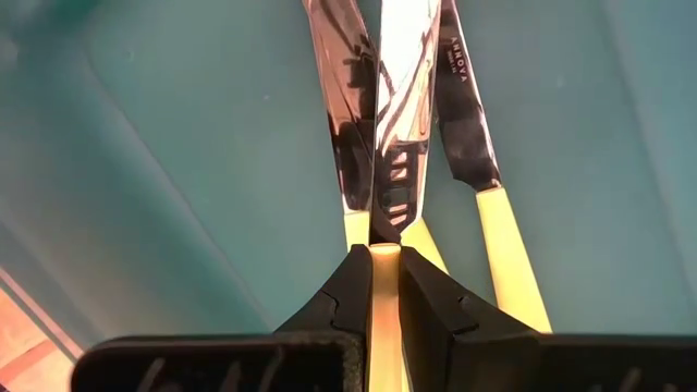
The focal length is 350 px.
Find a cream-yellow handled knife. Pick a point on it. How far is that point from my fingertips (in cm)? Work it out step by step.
Where the fingertips would meet: at (384, 261), depth ≈ 11.0 cm
Cream-yellow handled knife: at (463, 126), depth ≈ 12.5 cm
Forward = object depth - fingertip depth = 12.5 - 11.0 = 1.5 cm
Right of the fingertips ≈ 2.9 cm
Down from the fingertips ≈ -4.5 cm
Total distance = sqrt(forward^2 + right^2 + down^2) = sqrt(1.5^2 + 2.9^2 + (-4.5)^2) = 5.6 cm
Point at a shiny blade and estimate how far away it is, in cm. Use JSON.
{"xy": [344, 52], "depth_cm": 11.5}
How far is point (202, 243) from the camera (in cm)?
16.4
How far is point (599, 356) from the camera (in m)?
0.035
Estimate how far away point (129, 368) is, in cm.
3.6
